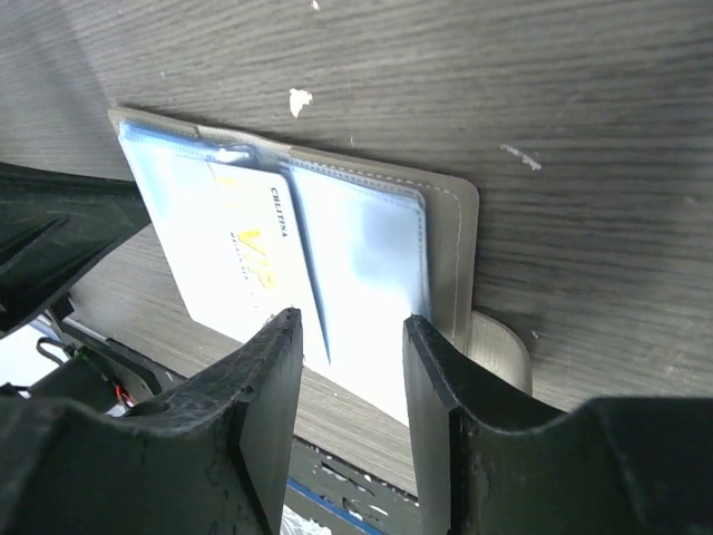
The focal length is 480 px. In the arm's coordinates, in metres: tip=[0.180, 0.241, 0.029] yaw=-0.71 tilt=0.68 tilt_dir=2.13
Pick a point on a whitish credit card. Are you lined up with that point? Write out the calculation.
Whitish credit card: at (262, 227)
Going straight down, the gripper lands at: (374, 303)
Gap right in the image ≈ -0.044 m
Gap up in the image ≈ 0.014 m
Image right, in the arm's axes = (cos(yaw), sin(yaw)) = (cos(-0.71), sin(-0.71)) = (0.758, -0.652)
Image up, in the arm's axes = (-sin(yaw), cos(yaw)) = (0.652, 0.758)
Move = gap right · image right + gap up · image up = -0.044 · (0.758, -0.652) + 0.014 · (0.652, 0.758) = (-0.024, 0.039) m
Target = tip + move = (0.180, 0.241) + (-0.024, 0.039) = (0.156, 0.280) m
Length of the move = √((-0.024)² + 0.039²) = 0.046 m
Lined up (within 0.02 m)? 0.046 ≥ 0.02, so no
